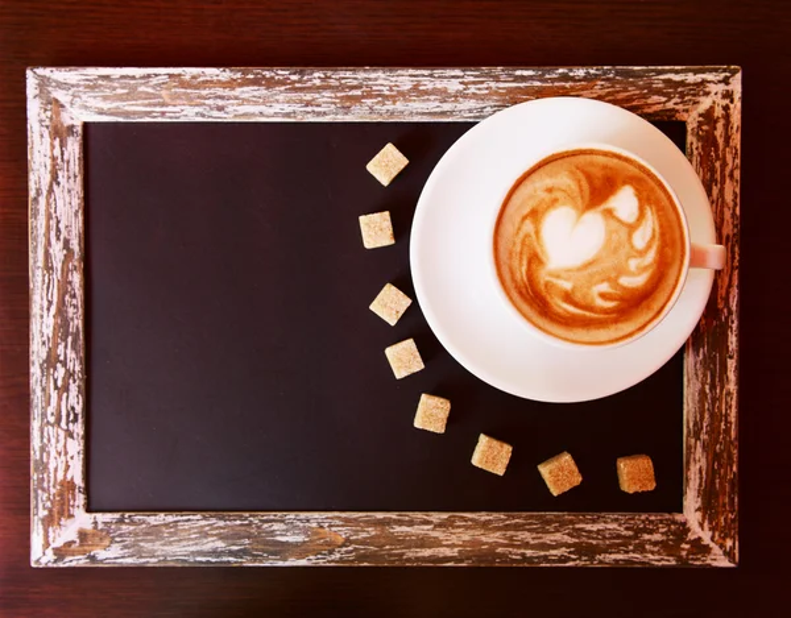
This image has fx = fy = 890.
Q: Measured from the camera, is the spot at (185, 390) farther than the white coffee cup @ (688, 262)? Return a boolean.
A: True
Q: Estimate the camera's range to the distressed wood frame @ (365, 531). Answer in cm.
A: Roughly 49.3 cm from the viewpoint.
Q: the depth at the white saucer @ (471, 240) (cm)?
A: Looks like 44.6 cm.
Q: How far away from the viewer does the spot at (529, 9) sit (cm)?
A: I'd estimate 50.1 cm.
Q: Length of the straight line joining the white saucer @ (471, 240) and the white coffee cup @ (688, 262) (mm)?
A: About 104 mm.
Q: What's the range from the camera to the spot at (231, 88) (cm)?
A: 47.9 cm.
